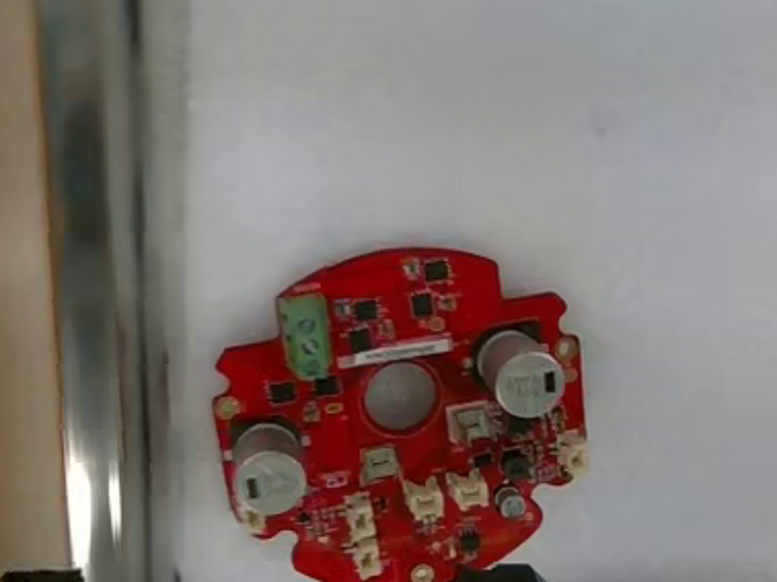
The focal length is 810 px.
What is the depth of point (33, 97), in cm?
17.5
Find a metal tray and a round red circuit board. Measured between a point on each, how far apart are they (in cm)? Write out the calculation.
Metal tray: at (79, 194), depth ~ 15.5 cm
Round red circuit board: at (397, 408), depth ~ 19.8 cm
Difference in the image plane ~ 8.5 cm
Depth difference = 19.8 - 15.5 = 4.3 cm
Total distance = sqrt(difference in the image plane**2 + depth difference**2) = sqrt(8.5**2 + 4.3**2) = 9.5 cm
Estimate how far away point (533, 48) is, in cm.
17.9
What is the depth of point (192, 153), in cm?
17.9
